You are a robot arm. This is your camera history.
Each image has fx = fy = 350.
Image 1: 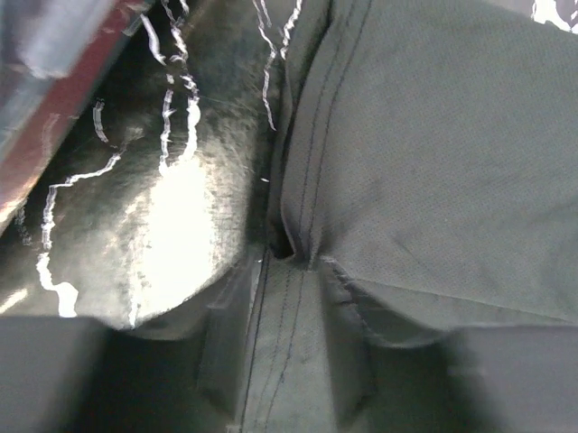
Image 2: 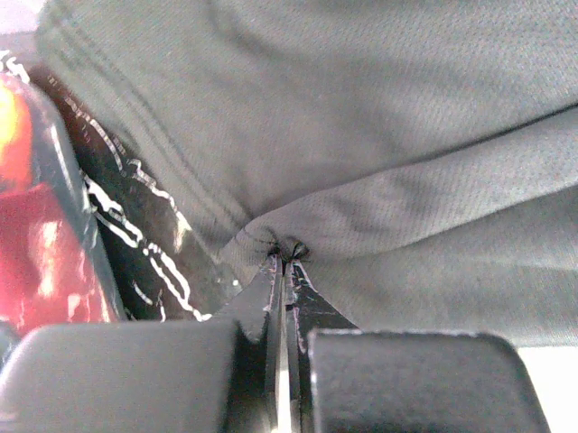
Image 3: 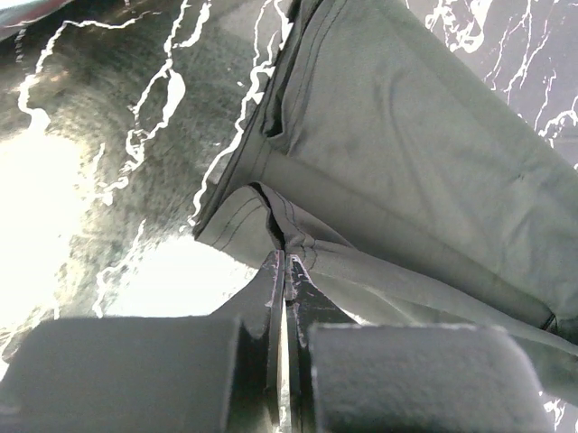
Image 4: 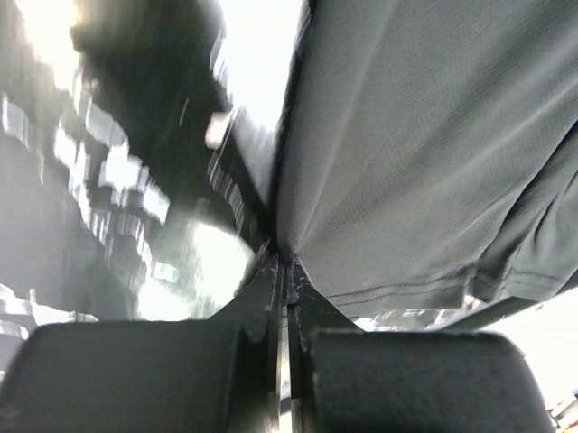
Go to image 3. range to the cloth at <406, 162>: 26.8 centimetres
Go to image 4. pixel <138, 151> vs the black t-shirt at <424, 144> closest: pixel <138, 151>
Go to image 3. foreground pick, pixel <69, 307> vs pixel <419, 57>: pixel <69, 307>
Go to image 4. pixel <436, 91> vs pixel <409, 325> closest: pixel <436, 91>
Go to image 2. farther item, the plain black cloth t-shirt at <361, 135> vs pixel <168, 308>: pixel <168, 308>
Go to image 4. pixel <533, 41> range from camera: 12.6 centimetres
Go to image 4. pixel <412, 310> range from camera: 22.7 centimetres
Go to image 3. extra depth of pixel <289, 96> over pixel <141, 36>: 3.5 centimetres
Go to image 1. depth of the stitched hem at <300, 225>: 16.1 centimetres
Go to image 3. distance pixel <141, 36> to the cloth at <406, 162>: 19.6 centimetres
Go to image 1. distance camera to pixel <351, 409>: 7.6 centimetres
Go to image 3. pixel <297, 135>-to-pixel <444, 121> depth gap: 3.9 centimetres
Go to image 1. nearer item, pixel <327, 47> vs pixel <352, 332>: pixel <352, 332>
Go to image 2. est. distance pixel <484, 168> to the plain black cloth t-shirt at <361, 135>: 4.3 centimetres
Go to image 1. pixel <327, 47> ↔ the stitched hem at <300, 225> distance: 7.6 centimetres
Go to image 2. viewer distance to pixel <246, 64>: 13.0 centimetres
